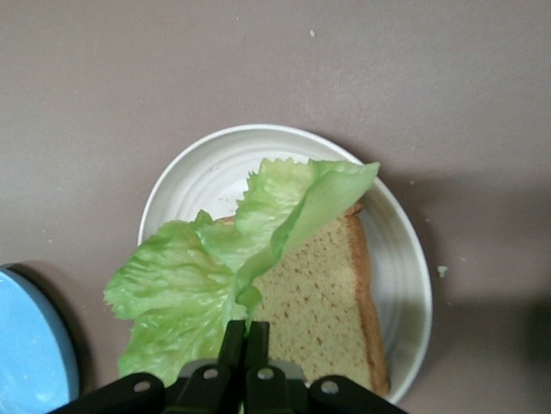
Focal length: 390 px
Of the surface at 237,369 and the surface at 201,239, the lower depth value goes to the surface at 237,369.
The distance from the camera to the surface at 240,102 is 26 cm.
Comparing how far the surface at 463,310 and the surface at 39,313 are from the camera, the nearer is the surface at 463,310.
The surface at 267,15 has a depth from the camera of 24 cm.
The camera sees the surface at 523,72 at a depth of 19 cm.
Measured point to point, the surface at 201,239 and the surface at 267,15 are 16 cm apart.
